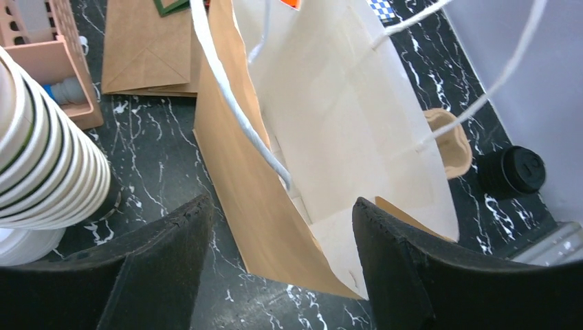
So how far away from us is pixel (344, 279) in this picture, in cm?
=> It's about 15.0 centimeters away.
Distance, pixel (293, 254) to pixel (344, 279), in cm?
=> Looks like 5.3 centimeters.
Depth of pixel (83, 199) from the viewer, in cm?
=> 23.3 centimeters, roughly.
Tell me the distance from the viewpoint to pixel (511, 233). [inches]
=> 20.9 inches from the camera.
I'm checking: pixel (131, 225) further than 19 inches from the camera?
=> no
